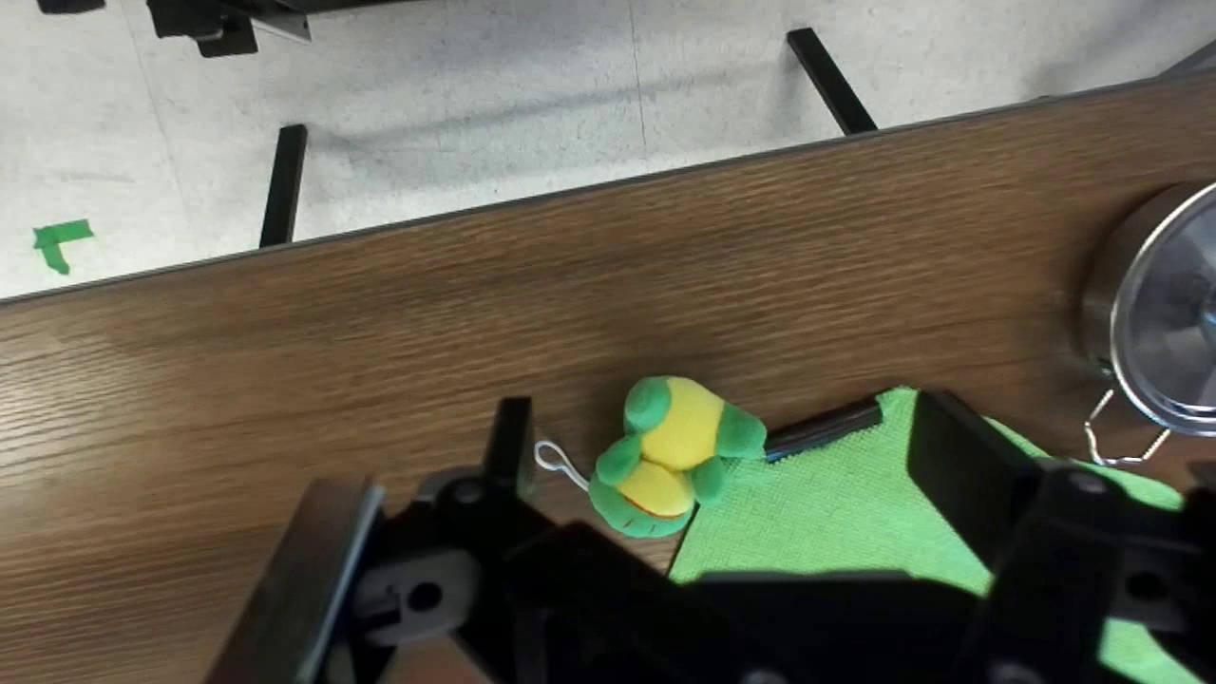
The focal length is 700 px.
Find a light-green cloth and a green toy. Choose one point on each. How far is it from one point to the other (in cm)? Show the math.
Light-green cloth: at (821, 511), depth ≈ 29.5 cm
Green toy: at (660, 471), depth ≈ 26.7 cm
Offset in the image plane ≈ 7.3 cm
Depth offset = 29.5 − 26.7 = 2.8 cm
Total distance = √(offset in the image plane² + depth offset²) = √(7.3² + 2.8²) = 7.8 cm
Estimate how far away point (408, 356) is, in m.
0.265
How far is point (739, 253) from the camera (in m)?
0.263
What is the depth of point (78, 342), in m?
0.251
